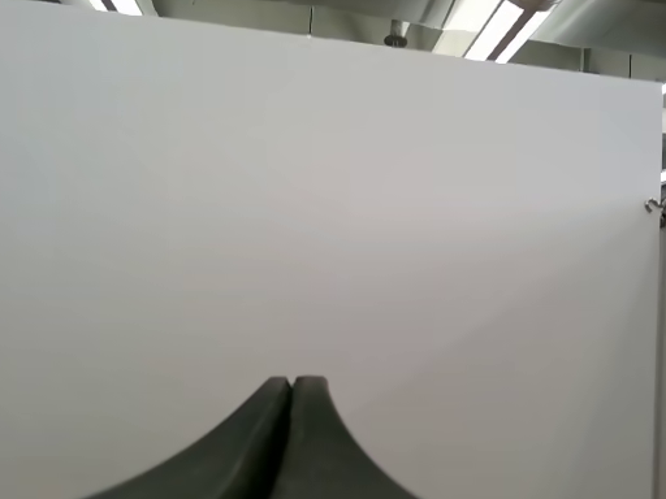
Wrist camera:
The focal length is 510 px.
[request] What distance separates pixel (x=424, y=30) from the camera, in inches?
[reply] Around 112 in
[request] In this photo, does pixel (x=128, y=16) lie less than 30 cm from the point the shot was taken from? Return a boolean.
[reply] False
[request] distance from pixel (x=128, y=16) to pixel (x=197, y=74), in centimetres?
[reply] Around 10 cm
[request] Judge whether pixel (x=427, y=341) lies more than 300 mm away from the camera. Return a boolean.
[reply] True
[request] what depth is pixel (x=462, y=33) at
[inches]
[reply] Around 111 in
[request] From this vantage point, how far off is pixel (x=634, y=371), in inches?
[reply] Around 23 in
